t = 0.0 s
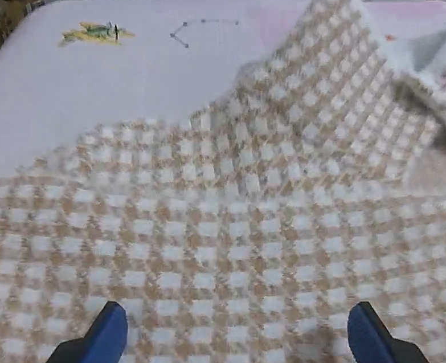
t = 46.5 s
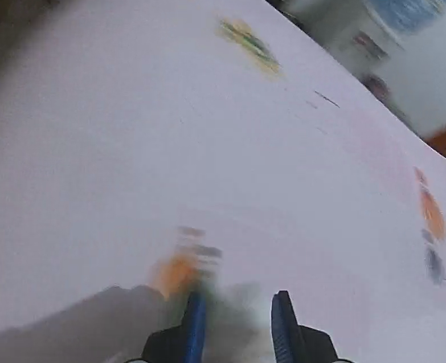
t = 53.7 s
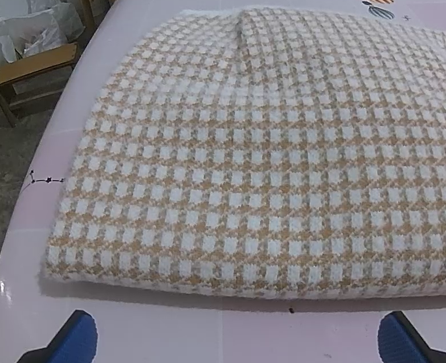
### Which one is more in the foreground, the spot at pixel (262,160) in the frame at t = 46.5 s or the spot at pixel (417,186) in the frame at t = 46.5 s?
The spot at pixel (262,160) in the frame at t = 46.5 s

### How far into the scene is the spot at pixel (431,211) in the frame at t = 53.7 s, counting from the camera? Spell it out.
Seventeen centimetres

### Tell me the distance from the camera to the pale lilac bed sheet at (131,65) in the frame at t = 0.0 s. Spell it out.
Twenty-five centimetres

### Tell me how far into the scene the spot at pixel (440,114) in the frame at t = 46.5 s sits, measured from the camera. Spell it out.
One hundred seventy-one centimetres

